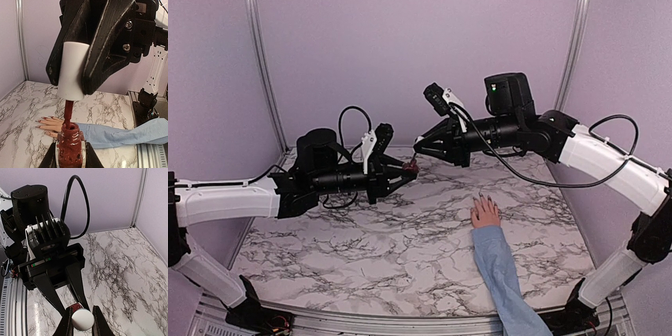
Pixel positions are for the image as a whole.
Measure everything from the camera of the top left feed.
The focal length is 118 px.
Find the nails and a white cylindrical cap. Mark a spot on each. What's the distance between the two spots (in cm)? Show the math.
Nails: pixel (38, 121), depth ~ 48.1 cm
White cylindrical cap: pixel (71, 72), depth ~ 6.1 cm
Gap across the image ~ 20.7 cm
Depth gap = 48.1 - 6.1 = 42.0 cm
Total distance = sqrt(gap across the image**2 + depth gap**2) = sqrt(20.7**2 + 42.0**2) = 46.8 cm
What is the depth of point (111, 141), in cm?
36.7
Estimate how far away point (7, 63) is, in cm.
66.0
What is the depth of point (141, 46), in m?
0.10
